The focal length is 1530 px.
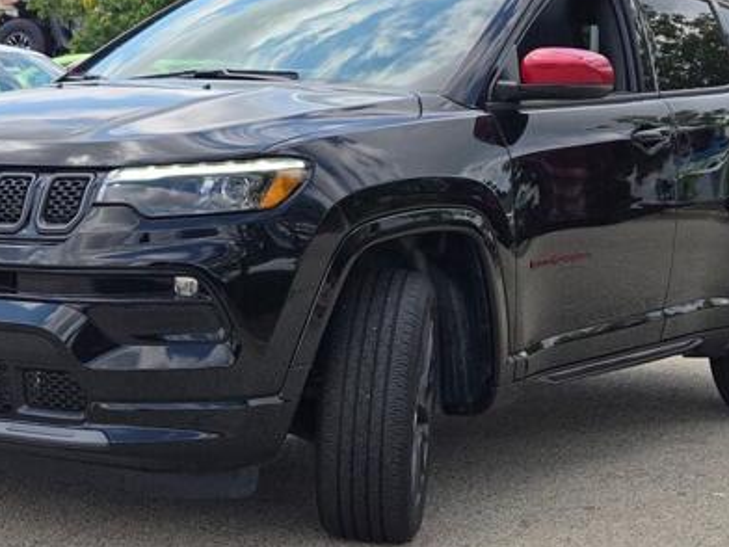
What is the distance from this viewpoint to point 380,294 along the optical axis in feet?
13.6

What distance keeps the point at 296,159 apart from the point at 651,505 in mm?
1823

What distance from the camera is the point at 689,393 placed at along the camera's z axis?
271 inches

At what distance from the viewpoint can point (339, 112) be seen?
4145 mm

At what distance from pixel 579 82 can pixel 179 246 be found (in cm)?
148

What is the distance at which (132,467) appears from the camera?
12.5 ft

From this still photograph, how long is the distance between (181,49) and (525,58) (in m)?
1.21

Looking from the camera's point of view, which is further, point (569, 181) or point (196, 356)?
point (569, 181)

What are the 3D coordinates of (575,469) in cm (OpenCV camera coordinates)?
(73, 68, 538)

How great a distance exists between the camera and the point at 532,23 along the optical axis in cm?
496

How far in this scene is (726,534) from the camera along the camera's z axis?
15.1ft

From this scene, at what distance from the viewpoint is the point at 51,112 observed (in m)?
4.09

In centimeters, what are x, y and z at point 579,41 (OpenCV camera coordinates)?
(75, -81, 535)

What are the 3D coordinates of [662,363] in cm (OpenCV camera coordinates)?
(147, 44, 764)

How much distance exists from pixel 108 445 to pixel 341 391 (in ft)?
2.14

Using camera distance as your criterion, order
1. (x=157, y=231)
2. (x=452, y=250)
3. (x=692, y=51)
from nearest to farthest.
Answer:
(x=157, y=231) < (x=452, y=250) < (x=692, y=51)

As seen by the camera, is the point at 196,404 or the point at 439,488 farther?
the point at 439,488

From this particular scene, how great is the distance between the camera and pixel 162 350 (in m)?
3.75

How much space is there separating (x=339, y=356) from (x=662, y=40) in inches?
89.6

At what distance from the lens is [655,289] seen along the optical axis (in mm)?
5361

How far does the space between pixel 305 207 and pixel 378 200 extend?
0.89 feet

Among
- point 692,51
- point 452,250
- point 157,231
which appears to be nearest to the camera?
point 157,231

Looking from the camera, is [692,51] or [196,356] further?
[692,51]
